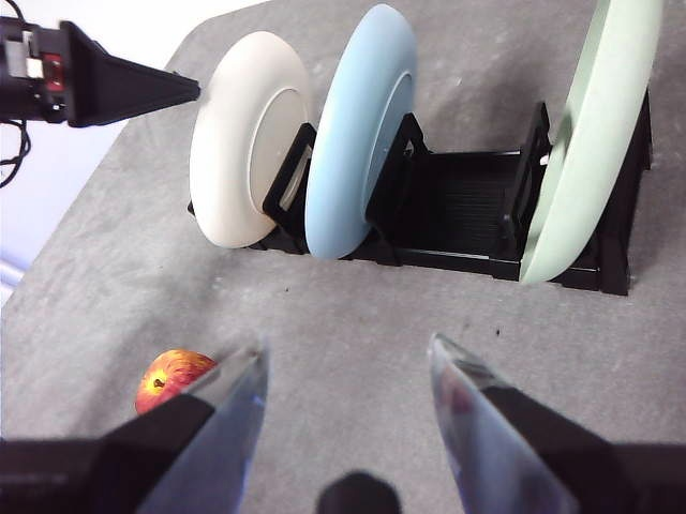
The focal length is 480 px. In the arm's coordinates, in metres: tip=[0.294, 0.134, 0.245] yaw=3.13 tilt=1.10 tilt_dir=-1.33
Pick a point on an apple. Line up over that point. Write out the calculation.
Apple: pixel (177, 368)
Spot straight below the gripper: (514, 512)
Offset right in the image ~ -0.249 m
Offset up in the image ~ 0.118 m
Image right, in the arm's axes = (cos(yaw), sin(yaw)) = (cos(3.13), sin(3.13)) = (-1.000, 0.012)
Image up, in the arm's axes = (-sin(yaw), cos(yaw)) = (-0.012, -1.000)
Move = offset right * image right + offset up * image up = -0.249 * (-1.000, 0.012) + 0.118 * (-0.012, -1.000) = (0.248, -0.121) m
Goal = tip + move = (0.294, 0.134) + (0.248, -0.121) = (0.542, 0.013) m
Length of the move = sqrt(0.248**2 + (-0.121)**2) = 0.276 m
Lined up already (within 0.02 m)? 0.276 >= 0.02, so no
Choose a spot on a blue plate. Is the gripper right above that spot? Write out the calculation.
Blue plate: pixel (370, 96)
Spot straight below the gripper: (514, 512)
Offset right in the image ~ -0.014 m
Offset up in the image ~ 0.202 m
Image right, in the arm's axes = (cos(yaw), sin(yaw)) = (cos(3.13), sin(3.13)) = (-1.000, 0.012)
Image up, in the arm's axes = (-sin(yaw), cos(yaw)) = (-0.012, -1.000)
Move = offset right * image right + offset up * image up = -0.014 * (-1.000, 0.012) + 0.202 * (-0.012, -1.000) = (0.012, -0.202) m
Goal = tip + move = (0.294, 0.134) + (0.012, -0.202) = (0.306, -0.068) m
Length of the move = sqrt(0.012**2 + (-0.202)**2) = 0.202 m
Lined up (within 0.02 m)? 0.202 >= 0.02, so no
